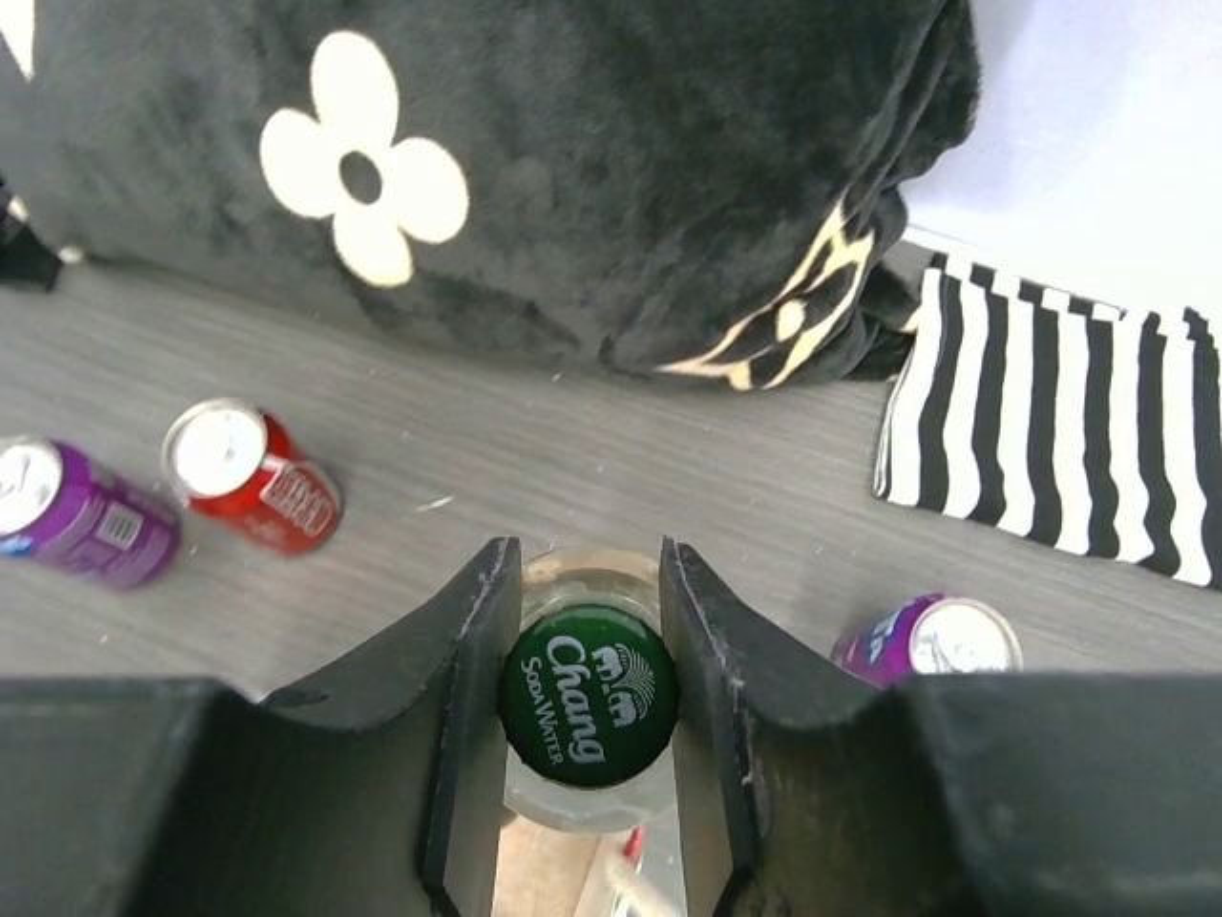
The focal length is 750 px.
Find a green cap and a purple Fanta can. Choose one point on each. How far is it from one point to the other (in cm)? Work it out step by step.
Green cap: at (587, 679), depth ≈ 10.9 cm
Purple Fanta can: at (73, 516), depth ≈ 39.0 cm
Difference in the image plane ≈ 27.5 cm
Depth difference = 39.0 − 10.9 = 28.1 cm
Total distance = √(difference in the image plane² + depth difference²) = √(27.5² + 28.1²) = 39.3 cm
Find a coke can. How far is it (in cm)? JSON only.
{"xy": [235, 467], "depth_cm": 38.7}
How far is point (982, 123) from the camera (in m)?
0.482
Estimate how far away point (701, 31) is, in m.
0.303
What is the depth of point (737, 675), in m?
0.080
